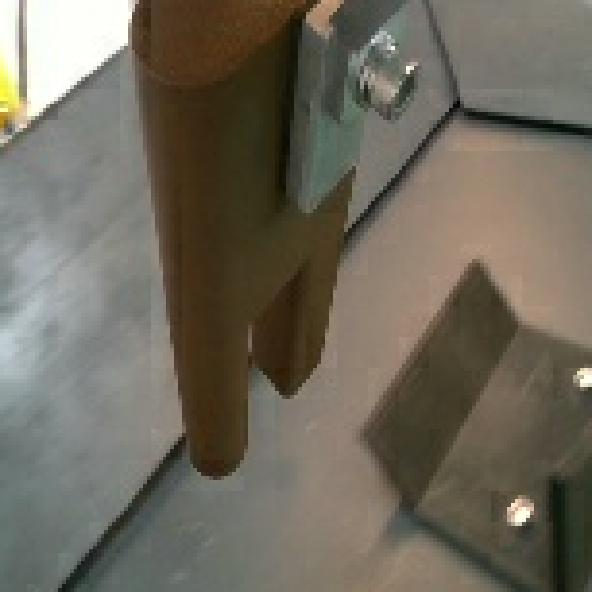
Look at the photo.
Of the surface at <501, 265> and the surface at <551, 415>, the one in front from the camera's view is the surface at <551, 415>.
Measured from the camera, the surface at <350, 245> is 49.1 centimetres away.
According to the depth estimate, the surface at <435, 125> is 55.3 centimetres from the camera.
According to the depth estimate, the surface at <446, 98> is 56.5 centimetres from the camera.
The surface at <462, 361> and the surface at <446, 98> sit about 26.5 centimetres from each other.
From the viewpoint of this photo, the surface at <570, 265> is 41.4 centimetres away.
